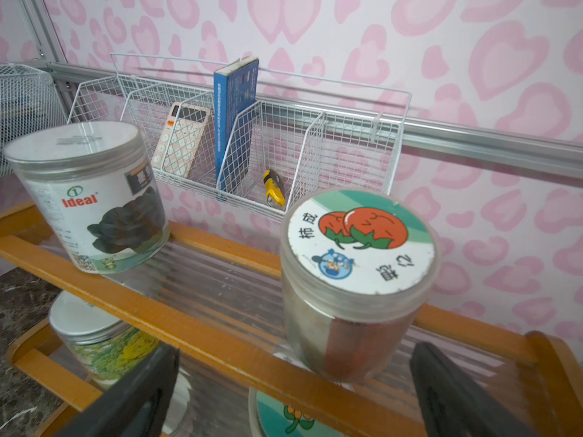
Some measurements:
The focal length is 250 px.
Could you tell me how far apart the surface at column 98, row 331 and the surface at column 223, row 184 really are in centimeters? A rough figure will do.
21 centimeters
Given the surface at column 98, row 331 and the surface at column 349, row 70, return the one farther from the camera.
the surface at column 349, row 70
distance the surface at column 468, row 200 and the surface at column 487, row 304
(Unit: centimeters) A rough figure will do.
21 centimeters
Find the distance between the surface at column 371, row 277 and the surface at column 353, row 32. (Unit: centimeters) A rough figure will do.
37 centimeters
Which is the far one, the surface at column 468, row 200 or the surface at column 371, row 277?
the surface at column 468, row 200
